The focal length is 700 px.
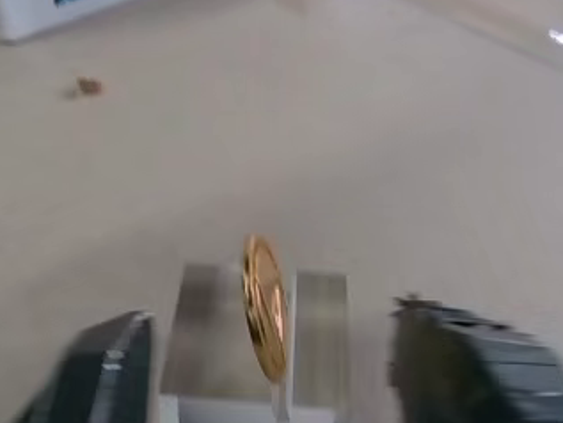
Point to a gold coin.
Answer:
(265, 308)

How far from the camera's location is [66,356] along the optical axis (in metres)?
0.079

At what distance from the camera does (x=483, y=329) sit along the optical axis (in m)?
0.086

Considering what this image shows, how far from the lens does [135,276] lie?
0.142 metres

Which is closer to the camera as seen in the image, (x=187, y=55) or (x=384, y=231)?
(x=384, y=231)

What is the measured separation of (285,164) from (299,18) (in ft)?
0.260

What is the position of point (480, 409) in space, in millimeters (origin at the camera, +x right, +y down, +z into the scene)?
(21, 21, 75)

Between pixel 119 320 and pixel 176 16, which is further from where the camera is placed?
pixel 176 16

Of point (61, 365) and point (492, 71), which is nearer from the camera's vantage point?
point (61, 365)

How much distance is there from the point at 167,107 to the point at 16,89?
0.045 m

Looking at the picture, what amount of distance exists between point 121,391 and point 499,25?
7.76 inches

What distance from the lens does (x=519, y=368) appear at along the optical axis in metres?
0.077

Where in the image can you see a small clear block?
(249,383)

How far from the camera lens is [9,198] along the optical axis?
0.524 ft

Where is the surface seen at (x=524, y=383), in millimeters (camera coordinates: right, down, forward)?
(25, 18, 74)

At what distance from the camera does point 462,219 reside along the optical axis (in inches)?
6.39

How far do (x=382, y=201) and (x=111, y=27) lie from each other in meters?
0.114

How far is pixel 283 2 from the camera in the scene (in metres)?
0.242

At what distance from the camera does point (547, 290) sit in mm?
147
